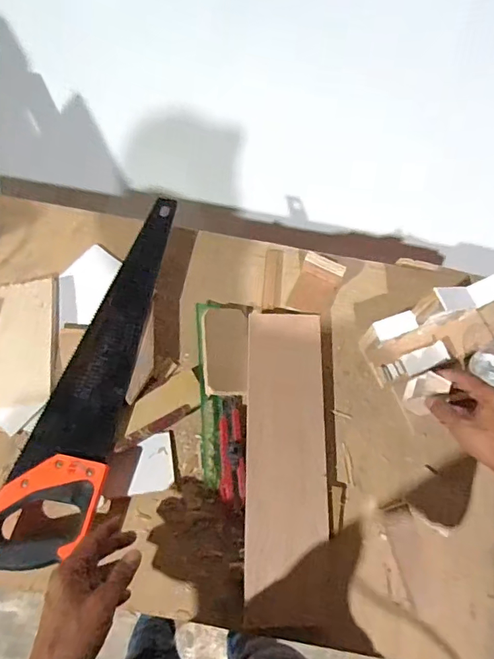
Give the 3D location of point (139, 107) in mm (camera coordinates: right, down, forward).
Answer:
(-233, -479, 978)

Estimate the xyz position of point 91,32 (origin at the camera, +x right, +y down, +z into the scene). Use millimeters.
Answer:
(-305, -582, 890)

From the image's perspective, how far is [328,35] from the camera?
40.27 inches

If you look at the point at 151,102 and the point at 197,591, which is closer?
the point at 197,591

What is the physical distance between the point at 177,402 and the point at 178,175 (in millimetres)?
644

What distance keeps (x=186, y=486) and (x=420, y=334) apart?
0.390 m

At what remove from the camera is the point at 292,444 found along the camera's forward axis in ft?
1.897

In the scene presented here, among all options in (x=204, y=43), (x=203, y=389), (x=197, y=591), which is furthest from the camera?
(x=204, y=43)

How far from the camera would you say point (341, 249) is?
1.081 metres

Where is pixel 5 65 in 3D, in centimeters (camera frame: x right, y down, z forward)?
(-47.8, -52.2, 89.7)

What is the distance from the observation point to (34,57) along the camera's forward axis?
892mm

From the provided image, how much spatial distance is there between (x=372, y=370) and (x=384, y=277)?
0.512 ft

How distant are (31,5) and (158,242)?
595mm

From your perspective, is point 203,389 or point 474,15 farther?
point 474,15

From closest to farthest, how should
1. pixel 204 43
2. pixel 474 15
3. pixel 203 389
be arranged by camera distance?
pixel 203 389 → pixel 204 43 → pixel 474 15

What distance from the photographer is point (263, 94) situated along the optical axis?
997 millimetres

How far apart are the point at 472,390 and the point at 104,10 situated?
3.091ft

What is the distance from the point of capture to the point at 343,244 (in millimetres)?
1077

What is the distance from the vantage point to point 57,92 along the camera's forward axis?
3.057 feet

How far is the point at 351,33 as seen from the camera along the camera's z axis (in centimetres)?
103.3

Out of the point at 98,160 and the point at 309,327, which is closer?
the point at 309,327

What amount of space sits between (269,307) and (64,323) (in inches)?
11.72

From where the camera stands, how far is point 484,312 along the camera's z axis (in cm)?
70.1
